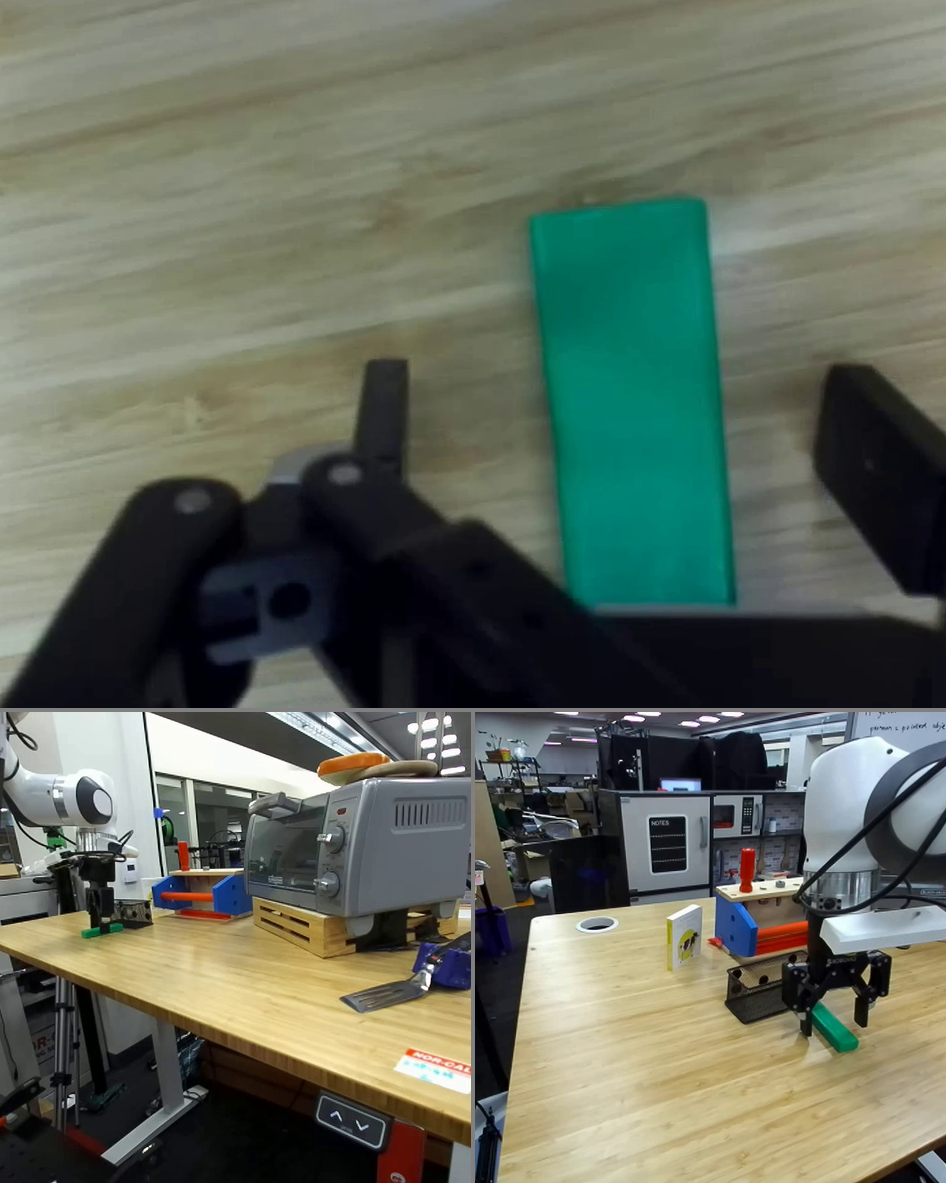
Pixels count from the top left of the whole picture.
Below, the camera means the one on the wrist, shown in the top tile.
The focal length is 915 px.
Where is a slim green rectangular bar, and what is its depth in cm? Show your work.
Position in the image: (635, 406)
Endpoints: (548, 415), (721, 401)
Span in the image = sqrt((721 - 548)**2 + (415 - 401)**2) = 174 px
True span ~ 2.8 cm
Depth = focal length * true span / span in the image = 915 * 2.8 / 174 = 14.7 cm
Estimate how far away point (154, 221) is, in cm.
16.9
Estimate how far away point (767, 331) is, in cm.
16.6
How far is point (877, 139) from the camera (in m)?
0.160
